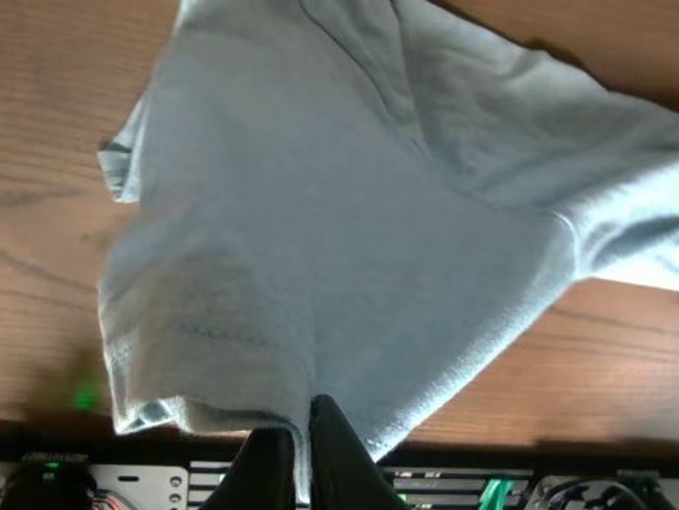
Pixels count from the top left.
Input: Give me the range from the camera to the point at [439, 482].
Output: 16.0in
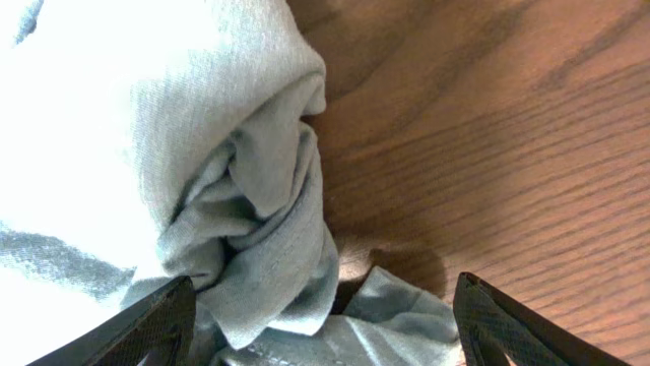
Input: Give me the range from the camera to the point at [251, 296].
Output: 3.7in
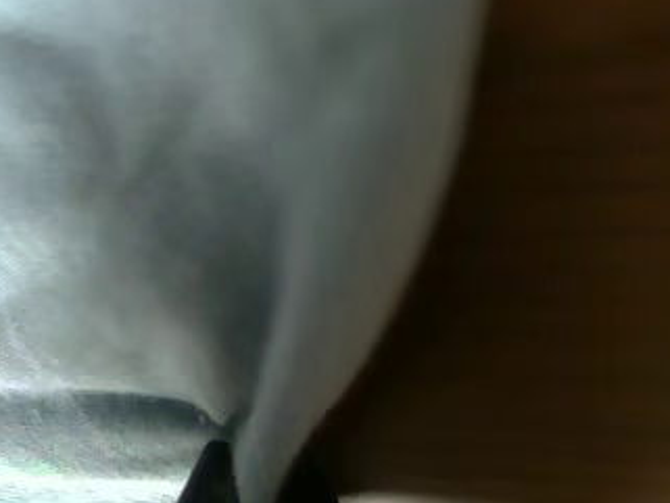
Input: Give me the range from the camera to the point at [230, 470].
Output: 3.2in
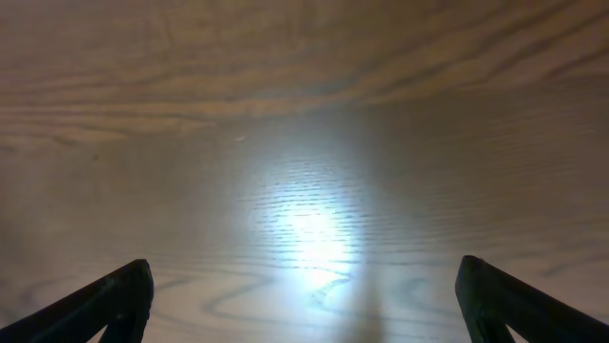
Input: Give me the range from the camera to the point at [32, 297].
Output: 17.9in
